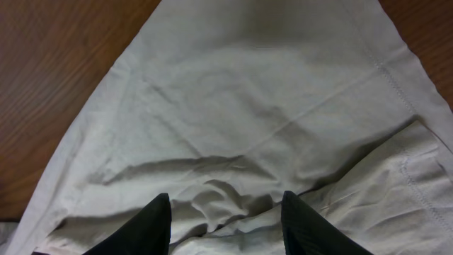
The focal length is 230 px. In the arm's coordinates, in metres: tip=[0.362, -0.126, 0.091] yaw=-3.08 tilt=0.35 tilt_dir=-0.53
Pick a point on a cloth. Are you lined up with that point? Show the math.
Cloth: pixel (255, 91)
Spot straight below the gripper: (260, 140)
Error right in the picture ≈ -0.006 m
Error up in the picture ≈ 0.040 m
Picture right, in the arm's axes = (cos(yaw), sin(yaw)) = (cos(-3.08), sin(-3.08)) = (-0.998, -0.062)
Picture up, in the arm's axes = (-sin(yaw), cos(yaw)) = (0.062, -0.998)
Move = error right × picture right + error up × picture up = -0.006 × (-0.998, -0.062) + 0.040 × (0.062, -0.998) = (0.008, -0.040) m
Target = tip + move = (0.362, -0.126) + (0.008, -0.040) = (0.370, -0.166) m
Length of the move = √(0.008² + (-0.040)²) = 0.041 m
Lined up (within 0.02 m)? 0.041 ≥ 0.02, so no
